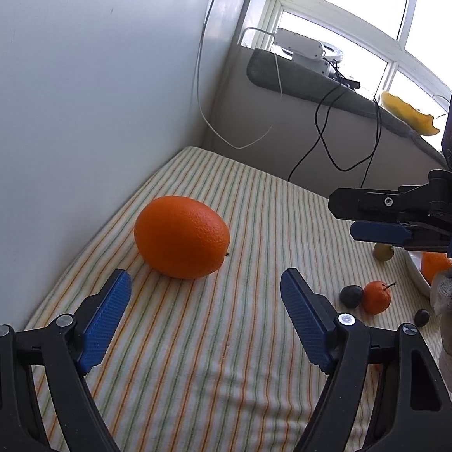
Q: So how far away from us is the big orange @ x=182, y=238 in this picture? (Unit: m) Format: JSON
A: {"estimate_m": 0.163}
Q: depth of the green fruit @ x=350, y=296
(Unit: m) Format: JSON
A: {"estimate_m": 0.201}
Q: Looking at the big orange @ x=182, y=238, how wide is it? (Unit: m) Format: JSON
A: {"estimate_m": 0.072}
